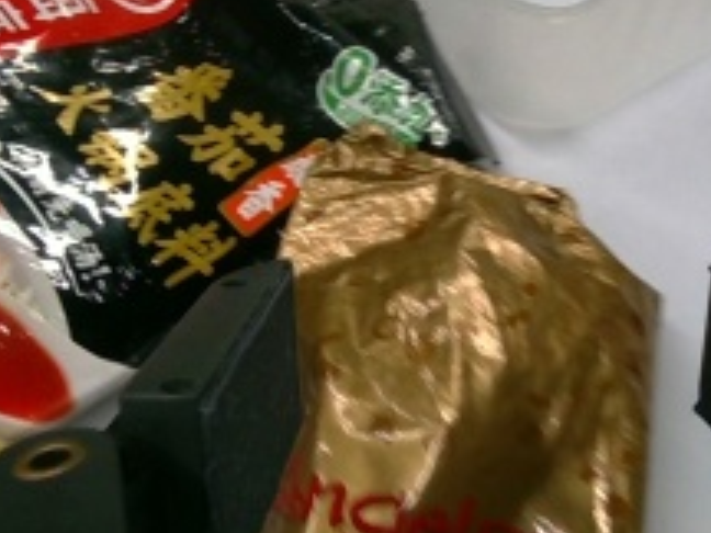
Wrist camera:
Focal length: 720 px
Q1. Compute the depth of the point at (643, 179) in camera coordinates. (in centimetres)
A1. 19.5 cm.

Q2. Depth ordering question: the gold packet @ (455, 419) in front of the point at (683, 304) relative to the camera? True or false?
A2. True.

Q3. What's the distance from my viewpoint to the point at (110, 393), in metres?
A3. 0.155 m.

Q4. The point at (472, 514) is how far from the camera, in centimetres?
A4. 12.3 cm.

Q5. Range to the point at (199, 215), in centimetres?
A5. 18.0 cm.

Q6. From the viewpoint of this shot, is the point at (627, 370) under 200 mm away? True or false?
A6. True.

